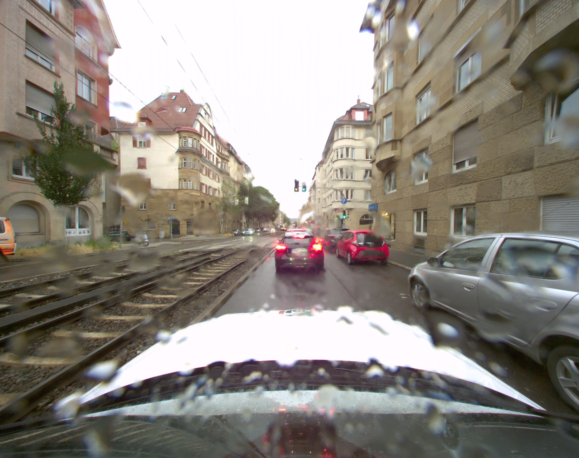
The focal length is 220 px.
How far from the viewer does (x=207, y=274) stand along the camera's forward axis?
7893 mm

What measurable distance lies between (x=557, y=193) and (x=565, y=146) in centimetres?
116

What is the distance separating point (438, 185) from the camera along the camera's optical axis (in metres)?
10.2

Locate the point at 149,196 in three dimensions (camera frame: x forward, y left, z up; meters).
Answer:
(34.28, 22.72, 4.94)

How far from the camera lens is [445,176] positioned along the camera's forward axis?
380 inches

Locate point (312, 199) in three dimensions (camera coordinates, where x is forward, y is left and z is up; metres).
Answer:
(72.86, -6.29, 9.39)

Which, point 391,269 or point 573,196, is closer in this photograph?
point 573,196

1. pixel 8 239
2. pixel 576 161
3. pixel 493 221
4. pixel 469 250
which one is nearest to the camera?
pixel 469 250

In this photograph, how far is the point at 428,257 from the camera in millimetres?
3652

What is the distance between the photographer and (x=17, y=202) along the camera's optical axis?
12657 mm

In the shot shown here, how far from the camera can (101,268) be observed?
8307mm

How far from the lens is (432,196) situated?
10.7m

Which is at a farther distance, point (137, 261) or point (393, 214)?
point (393, 214)

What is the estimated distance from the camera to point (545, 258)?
2338 mm

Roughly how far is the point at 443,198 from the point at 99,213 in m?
24.3

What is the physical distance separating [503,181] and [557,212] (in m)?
1.73

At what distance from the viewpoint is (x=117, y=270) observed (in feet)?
27.6

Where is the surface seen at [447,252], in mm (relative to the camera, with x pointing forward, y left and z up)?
(3457, -2452, -395)

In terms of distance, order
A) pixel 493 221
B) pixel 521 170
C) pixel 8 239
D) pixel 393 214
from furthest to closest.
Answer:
pixel 393 214 → pixel 8 239 → pixel 493 221 → pixel 521 170

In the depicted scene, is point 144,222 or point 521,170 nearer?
point 521,170

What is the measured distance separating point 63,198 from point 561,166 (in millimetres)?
20333

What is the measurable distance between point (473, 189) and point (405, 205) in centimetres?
506

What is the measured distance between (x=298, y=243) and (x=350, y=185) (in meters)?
28.3
